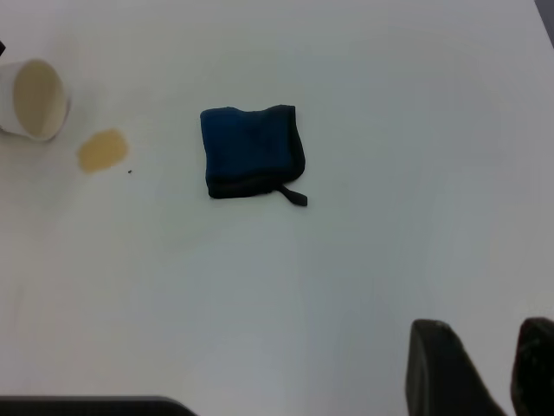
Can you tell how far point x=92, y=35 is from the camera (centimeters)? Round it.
72 centimeters
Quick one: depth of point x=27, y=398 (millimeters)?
456 millimeters
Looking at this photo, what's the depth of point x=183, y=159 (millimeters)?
592 millimeters
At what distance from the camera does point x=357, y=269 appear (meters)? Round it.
0.50 meters
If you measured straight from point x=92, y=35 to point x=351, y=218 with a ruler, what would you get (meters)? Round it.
0.45 meters
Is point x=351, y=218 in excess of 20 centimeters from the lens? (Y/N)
Y
